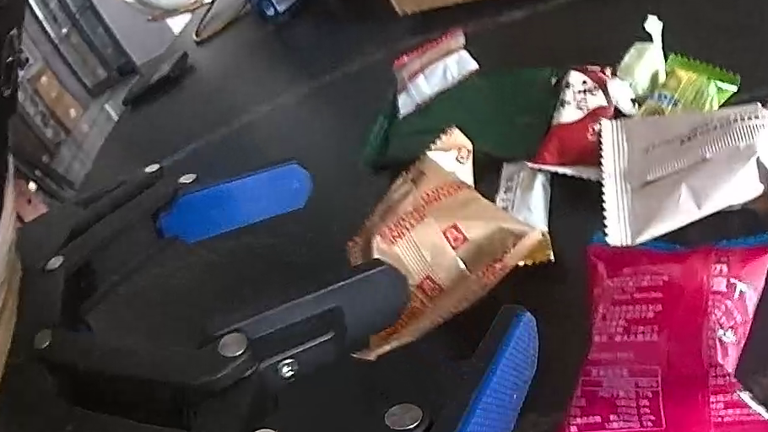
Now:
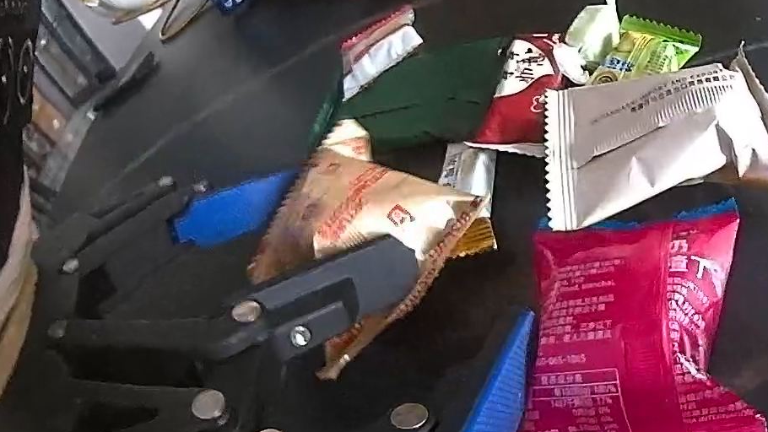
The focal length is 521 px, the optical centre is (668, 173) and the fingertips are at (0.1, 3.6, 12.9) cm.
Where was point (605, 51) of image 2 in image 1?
[653, 86]
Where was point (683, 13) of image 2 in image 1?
[722, 54]
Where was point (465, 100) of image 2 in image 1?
[521, 124]
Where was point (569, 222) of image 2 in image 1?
[624, 238]
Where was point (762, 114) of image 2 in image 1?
out of view
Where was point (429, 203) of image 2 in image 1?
[482, 225]
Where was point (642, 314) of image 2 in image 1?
[685, 323]
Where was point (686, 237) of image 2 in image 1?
[726, 262]
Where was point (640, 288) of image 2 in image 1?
[684, 301]
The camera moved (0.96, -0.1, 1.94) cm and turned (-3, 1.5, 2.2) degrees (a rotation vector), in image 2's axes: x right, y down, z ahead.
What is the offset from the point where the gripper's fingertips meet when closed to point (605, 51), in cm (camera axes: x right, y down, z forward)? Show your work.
Match in image 1: (653, 86)
Lens distortion: small
Without the rotation = (653, 86) rotated by (3, -1.5, -2.2) degrees = (635, 58)
Parallax in x = 635 − 605 = 30 px
Pixels from centre = 635 − 668 = -33 px
Depth = (focal length × move right − pixels from centre × move ahead) / parallax = (521 × 0.96 − (-33) × 1.94) / 30 = (500.16 − (-64.02)) / 30 = 564.18 / 30 = 18.8 cm
Right of the camera = (x − centre x) × depth / focal length = (605 − 668) × 18.8 / 521 = -2.3 cm
Down from the camera = (y − centre y) × depth / focal length = (51 − 173) × 18.8 / 521 = -4.4 cm
From the fingertips = (right, down, depth) − fingertips = (-2.3, -4.4, 18.8) − (0.1, 3.6, 12.9) = (-2.4, -8.0, 5.9) cm
If I closed now, would that point be between the fingertips? no
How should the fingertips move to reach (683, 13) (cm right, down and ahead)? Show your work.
Match in image 1: (722, 54)
Lens distortion: small
Without the rotation = (722, 54) rotated by (3, -1.5, -2.2) degrees = (704, 23)
Parallax in x = 704 − 683 = 21 px
Pixels from centre = 704 − 668 = 36 px
Depth = (focal length × move right − pixels from centre × move ahead) / parallax = (521 × 0.96 − 36 × 1.94) / 21 = (500.16 − 69.84) / 21 = 430.32 / 21 = 20.5 cm
Right of the camera ≈ 0.6 cm
Down from the camera ≈ -6.5 cm
From the fingertips = (right, down, depth) − fingertips = (0.6, -6.5, 20.5) − (0.1, 3.6, 12.9) = (0.5, -10.1, 7.6) cm
If I closed now, would that point be between the fingertips? no
